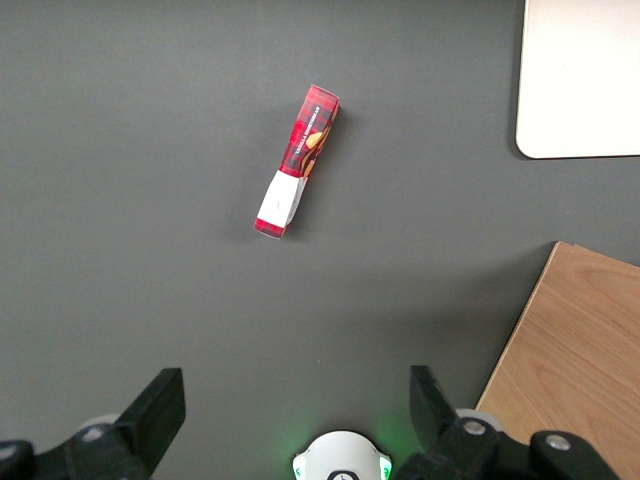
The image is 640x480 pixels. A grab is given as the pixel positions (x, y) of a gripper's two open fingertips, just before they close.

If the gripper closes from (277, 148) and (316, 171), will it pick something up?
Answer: Yes

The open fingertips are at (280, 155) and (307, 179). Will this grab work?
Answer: Yes

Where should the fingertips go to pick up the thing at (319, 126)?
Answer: [[278, 157], [312, 172]]

